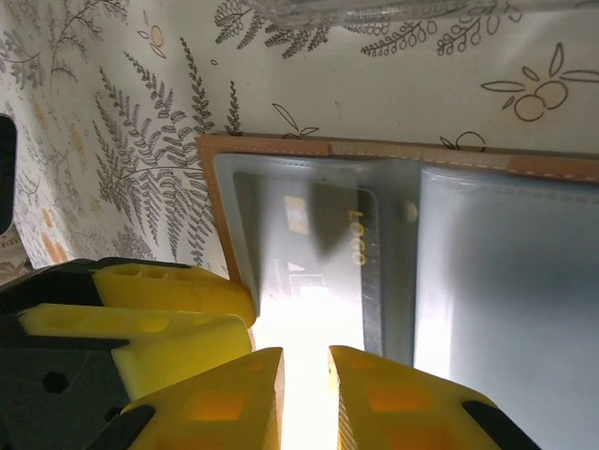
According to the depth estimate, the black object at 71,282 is 13.9 centimeters from the camera.
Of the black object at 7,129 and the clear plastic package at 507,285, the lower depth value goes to the clear plastic package.
